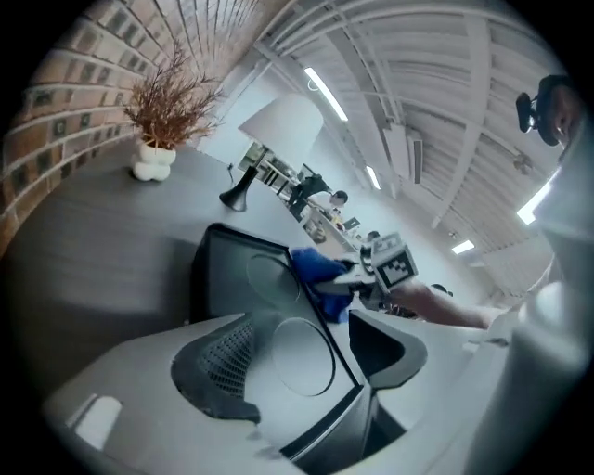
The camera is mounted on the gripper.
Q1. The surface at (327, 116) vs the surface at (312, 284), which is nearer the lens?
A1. the surface at (312, 284)

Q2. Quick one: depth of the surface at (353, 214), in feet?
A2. 14.4 ft

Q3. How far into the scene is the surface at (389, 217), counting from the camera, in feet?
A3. 12.7 ft

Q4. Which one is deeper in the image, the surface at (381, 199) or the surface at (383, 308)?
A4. the surface at (381, 199)

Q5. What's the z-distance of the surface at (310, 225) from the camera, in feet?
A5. 6.7 ft

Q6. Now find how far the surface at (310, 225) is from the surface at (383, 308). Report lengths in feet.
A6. 6.1 ft

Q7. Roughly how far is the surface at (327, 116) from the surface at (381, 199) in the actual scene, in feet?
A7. 9.6 ft

